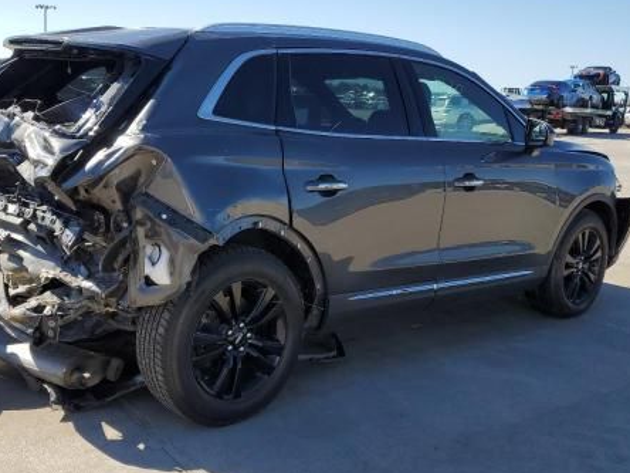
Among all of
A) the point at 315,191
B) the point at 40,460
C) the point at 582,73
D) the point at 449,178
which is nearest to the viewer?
the point at 40,460

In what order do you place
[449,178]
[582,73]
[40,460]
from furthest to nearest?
[582,73]
[449,178]
[40,460]

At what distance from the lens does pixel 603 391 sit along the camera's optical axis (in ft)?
14.9

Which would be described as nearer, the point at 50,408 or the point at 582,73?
the point at 50,408

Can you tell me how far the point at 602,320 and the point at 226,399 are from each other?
346cm

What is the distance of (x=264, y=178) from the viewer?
3693 mm

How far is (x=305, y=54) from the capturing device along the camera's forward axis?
13.6 ft

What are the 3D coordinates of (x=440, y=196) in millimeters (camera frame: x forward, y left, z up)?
(4591, -749, 239)

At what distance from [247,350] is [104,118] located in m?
1.35

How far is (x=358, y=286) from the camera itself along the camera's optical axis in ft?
14.0

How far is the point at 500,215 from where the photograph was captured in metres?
5.05

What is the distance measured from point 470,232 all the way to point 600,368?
1.20 m

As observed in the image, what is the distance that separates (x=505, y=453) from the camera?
368 cm

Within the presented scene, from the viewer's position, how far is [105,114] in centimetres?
340

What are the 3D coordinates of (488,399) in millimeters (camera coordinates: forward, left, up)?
(4320, -970, -914)

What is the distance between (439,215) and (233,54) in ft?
5.30

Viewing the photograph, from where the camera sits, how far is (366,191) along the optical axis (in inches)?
163

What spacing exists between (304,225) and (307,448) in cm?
109

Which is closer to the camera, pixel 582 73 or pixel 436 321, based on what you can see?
pixel 436 321

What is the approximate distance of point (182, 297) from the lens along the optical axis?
343 cm

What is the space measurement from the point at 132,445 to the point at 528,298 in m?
3.64

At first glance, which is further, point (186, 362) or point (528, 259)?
point (528, 259)

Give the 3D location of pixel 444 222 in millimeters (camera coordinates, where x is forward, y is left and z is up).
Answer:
(4661, -786, 87)
